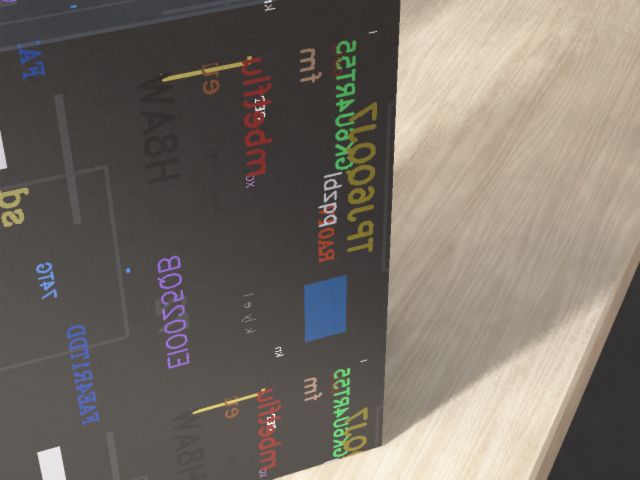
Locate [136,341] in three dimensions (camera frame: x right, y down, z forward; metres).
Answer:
(-0.060, 0.033, 0.405)

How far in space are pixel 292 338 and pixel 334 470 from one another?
0.071 m

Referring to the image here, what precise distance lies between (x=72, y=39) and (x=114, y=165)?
0.043 m

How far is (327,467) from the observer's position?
0.477 metres

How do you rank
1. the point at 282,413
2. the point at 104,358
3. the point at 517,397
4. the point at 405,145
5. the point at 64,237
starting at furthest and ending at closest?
the point at 405,145 > the point at 517,397 > the point at 282,413 > the point at 104,358 > the point at 64,237

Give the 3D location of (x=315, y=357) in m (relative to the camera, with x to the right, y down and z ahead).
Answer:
(-0.002, 0.042, 0.441)

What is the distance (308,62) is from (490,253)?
236 millimetres

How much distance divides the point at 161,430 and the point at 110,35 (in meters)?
0.154

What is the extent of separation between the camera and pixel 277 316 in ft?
1.387

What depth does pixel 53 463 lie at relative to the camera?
42.3 cm

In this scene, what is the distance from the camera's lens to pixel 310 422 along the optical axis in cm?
46.0

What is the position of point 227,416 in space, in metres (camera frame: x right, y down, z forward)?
(-0.033, 0.062, 0.442)

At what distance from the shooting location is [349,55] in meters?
0.372

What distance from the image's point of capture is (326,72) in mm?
372

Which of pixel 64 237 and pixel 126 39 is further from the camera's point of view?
pixel 64 237

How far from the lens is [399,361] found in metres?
0.523

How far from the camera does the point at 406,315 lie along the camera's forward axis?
54.6 centimetres

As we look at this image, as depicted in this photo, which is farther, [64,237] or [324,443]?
[324,443]

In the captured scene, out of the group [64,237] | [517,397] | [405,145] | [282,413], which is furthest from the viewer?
[405,145]

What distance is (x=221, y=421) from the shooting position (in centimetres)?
44.2

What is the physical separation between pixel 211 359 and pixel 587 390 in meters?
0.897

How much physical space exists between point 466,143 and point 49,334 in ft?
1.046

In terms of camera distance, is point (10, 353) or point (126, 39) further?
point (10, 353)
